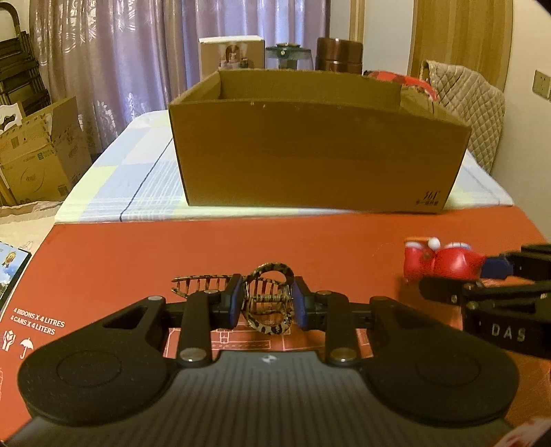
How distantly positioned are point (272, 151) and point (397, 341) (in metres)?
0.215

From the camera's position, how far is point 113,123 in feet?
4.369

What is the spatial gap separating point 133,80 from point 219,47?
113.6 centimetres

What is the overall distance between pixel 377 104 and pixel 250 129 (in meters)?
0.288

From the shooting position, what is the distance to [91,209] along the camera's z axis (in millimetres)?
294

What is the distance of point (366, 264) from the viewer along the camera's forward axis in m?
0.235

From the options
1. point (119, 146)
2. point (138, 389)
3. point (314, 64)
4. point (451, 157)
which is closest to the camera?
point (138, 389)

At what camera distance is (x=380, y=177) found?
26.1 cm

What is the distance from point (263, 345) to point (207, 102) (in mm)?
212

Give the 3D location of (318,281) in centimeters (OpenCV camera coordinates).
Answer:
(4.4, 5.6, 22.2)

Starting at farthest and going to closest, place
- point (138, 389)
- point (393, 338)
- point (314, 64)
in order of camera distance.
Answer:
point (314, 64), point (393, 338), point (138, 389)

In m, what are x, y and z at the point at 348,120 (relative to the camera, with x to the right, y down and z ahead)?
(0.074, -0.091, 0.220)

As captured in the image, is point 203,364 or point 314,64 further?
point 314,64

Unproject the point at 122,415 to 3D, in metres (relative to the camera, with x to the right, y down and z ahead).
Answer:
(-0.030, 0.041, 0.034)

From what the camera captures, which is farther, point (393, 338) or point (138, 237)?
point (138, 237)

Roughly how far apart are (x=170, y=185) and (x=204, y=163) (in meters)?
0.101

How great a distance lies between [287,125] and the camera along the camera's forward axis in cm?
22.8

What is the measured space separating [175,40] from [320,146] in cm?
127.3

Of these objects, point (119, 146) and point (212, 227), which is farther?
point (119, 146)

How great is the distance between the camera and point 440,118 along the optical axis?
0.266 meters

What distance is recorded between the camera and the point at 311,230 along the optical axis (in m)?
0.272

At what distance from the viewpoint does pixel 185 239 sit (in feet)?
0.857

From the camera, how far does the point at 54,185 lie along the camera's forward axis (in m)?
0.784
